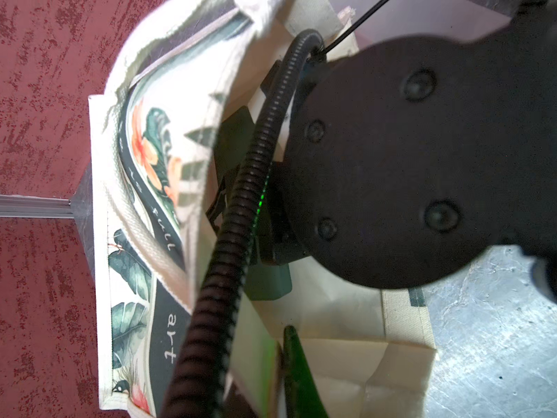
**From where this photo was taken, how far away is the spot at (383,146)?**
6.1 cm

**For this image, determine the depth of the spot at (445,295).**
20.2 cm

**What's the camera's distance to the spot at (111,135)?**
10.5 cm

**How far back from the lens is the spot at (141,288)?**
19.6 cm

**Is the camera more than 20 cm away from the spot at (95,16)?**
yep

**depth of the spot at (498,329)**
18.6 cm

**Need depth of the spot at (57,38) from the camera.**
39.4 cm

